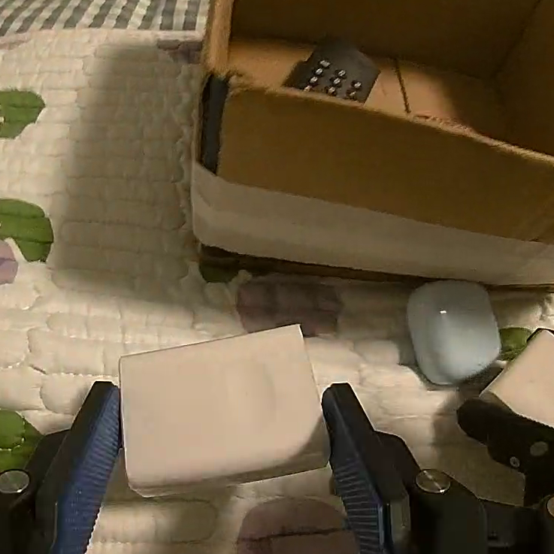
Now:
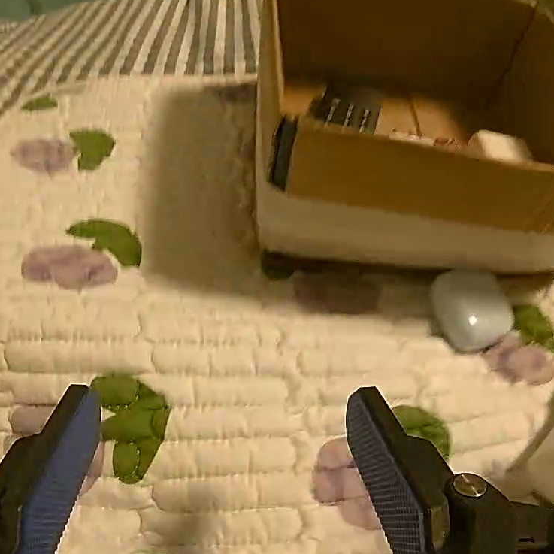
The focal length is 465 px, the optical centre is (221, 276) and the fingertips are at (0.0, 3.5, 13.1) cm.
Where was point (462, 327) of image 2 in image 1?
[440, 354]
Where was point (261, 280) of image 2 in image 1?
[197, 282]
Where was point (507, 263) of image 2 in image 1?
[505, 275]
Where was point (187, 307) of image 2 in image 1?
[94, 323]
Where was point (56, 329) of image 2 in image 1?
out of view
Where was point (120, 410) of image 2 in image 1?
[2, 453]
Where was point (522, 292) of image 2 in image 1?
[514, 313]
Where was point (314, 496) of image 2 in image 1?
out of view
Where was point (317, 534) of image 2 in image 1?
out of view
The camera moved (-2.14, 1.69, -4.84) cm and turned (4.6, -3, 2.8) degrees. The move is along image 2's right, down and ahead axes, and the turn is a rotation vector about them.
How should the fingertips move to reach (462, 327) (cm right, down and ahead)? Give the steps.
In image 1: (440, 354)
Lens distortion: large, but it mostly cancels out here
Corrected for the turn = (440, 354) rotated by (-4.6, 3, -2.8) degrees = (479, 384)
Parallax in y = 384 - 327 = 57 px
Pixels from centre = 384 - 276 = 108 px
Depth = (focal length · move down - pixels from centre · move ahead) / parallax = (465 · 1.69 - 108 · (-4.84)) / 57 = (785.85 - (-522.72)) / 57 = 1308.57 / 57 = 23.0 cm
Right of the camera ≈ 13.3 cm
Down from the camera ≈ 2.8 cm
From the fingertips = (right, down, depth) - fingertips = (13.3, 2.8, 23.0) - (0.0, 3.5, 13.1) = (13.3, -0.7, 9.9) cm
Is that point where the fingertips would close? no
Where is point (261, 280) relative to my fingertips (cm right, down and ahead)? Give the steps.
In image 1: (197, 282)
Lens distortion: small
Corrected for the turn = (197, 282) rotated by (-4.6, 3, -2.8) degrees = (223, 320)
Parallax in y = 320 - 280 = 40 px
Pixels from centre = 320 - 276 = 44 px
Depth = (focal length · move down - pixels from centre · move ahead) / parallax = (465 · 1.69 - 44 · (-4.84)) / 40 = (785.85 - (-212.96)) / 40 = 998.81 / 40 = 25.0 cm
Right of the camera = (x - centre x) · depth / focal length = (261 - 221) · 25.0 / 465 = 2.2 cm
Down from the camera = (y - centre y) · depth / focal length = (280 - 276) · 25.0 / 465 = 0.2 cm
From the fingertips = (right, down, depth) - fingertips = (2.2, 0.2, 25.0) - (0.0, 3.5, 13.1) = (2.2, -3.3, 11.9) cm
Is that point where the fingertips would close? no
